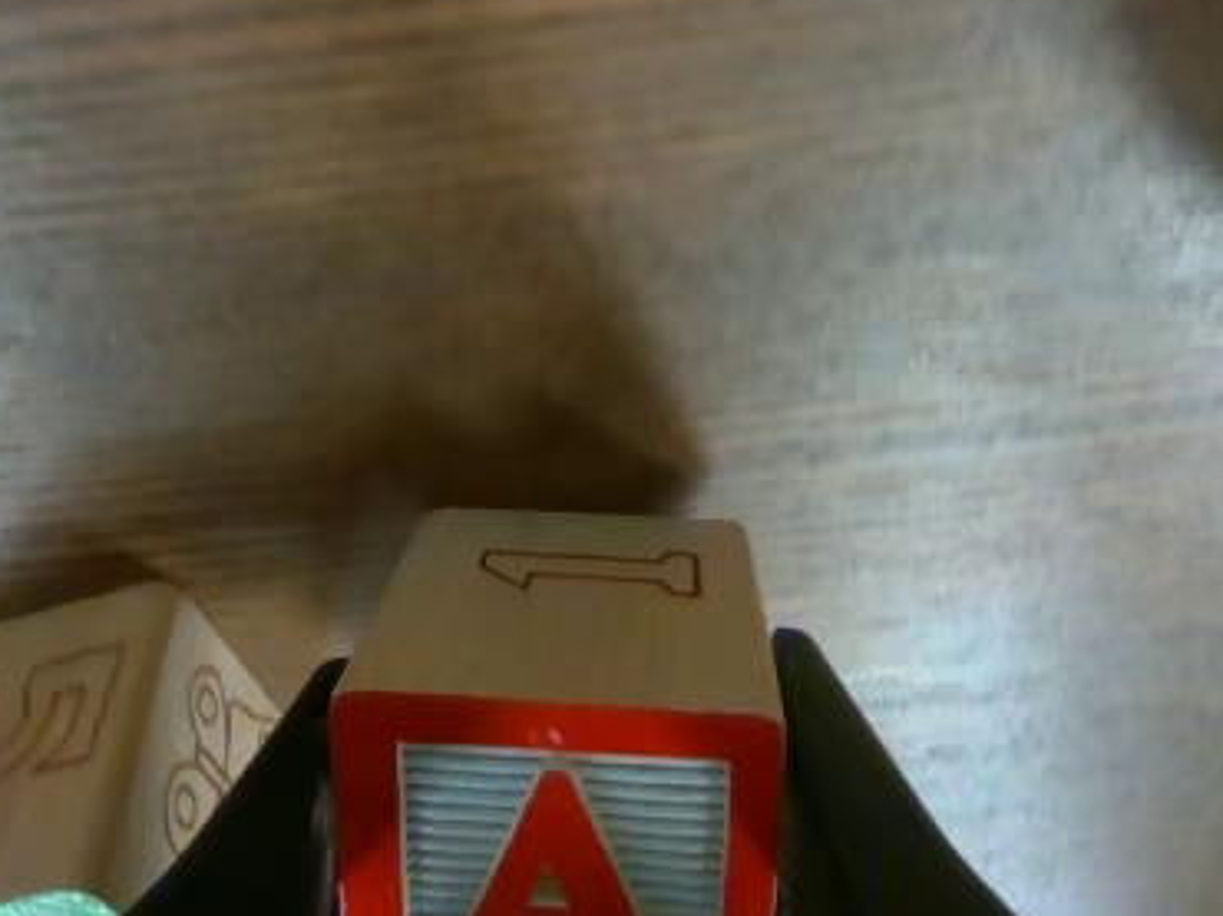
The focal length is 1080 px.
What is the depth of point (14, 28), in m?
0.072
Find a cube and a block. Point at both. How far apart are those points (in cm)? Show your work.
Cube: at (80, 719), depth: about 9.4 cm
Block: at (556, 699), depth: about 7.2 cm
Difference across the image: about 4.3 cm
Depth difference = 9.4 - 7.2 = 2.2 cm
Straight-line distance = sqrt(difference across the image^2 + depth difference^2) = sqrt(4.3^2 + 2.2^2) = 4.8 cm
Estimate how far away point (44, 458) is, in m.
0.095
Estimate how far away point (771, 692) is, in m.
0.073
